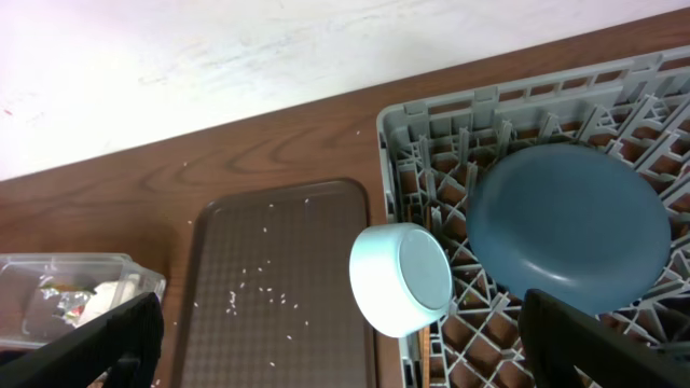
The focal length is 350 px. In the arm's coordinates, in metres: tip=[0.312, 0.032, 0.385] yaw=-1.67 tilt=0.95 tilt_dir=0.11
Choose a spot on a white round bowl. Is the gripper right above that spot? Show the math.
White round bowl: pixel (401, 279)
Where the gripper would land: (431, 366)
Offset right in the image ~ -0.010 m
Offset up in the image ~ 0.067 m
Image right, in the arm's axes = (cos(yaw), sin(yaw)) = (cos(-1.67), sin(-1.67)) = (-0.099, -0.995)
Image up, in the arm's axes = (-sin(yaw), cos(yaw)) = (0.995, -0.099)
Move = offset right * image right + offset up * image up = -0.010 * (-0.099, -0.995) + 0.067 * (0.995, -0.099) = (0.068, 0.003) m
Target = tip + move = (0.312, 0.032) + (0.068, 0.003) = (0.380, 0.035) m
Length of the move = sqrt(0.068**2 + 0.003**2) = 0.068 m
Lined up (within 0.02 m)? 0.068 >= 0.02, so no
